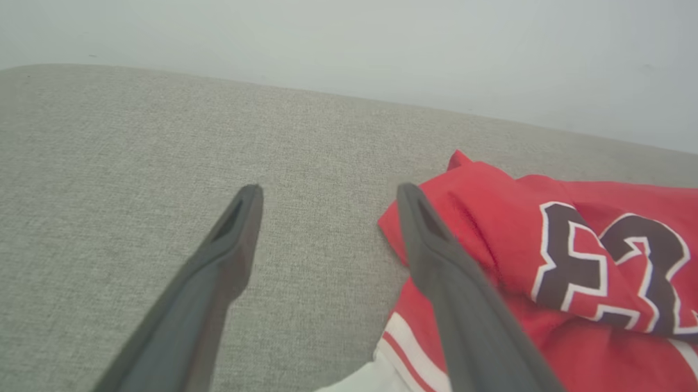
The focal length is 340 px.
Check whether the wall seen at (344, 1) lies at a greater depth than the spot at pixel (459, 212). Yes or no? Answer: Yes
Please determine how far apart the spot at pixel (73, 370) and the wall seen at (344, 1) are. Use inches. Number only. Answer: 19.5
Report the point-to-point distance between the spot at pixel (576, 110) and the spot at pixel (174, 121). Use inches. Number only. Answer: 25.4
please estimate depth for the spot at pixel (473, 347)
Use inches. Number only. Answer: 2.4
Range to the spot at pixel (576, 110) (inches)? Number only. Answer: 23.5
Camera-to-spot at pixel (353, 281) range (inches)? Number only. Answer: 7.8
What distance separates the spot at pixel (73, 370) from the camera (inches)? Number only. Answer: 5.7
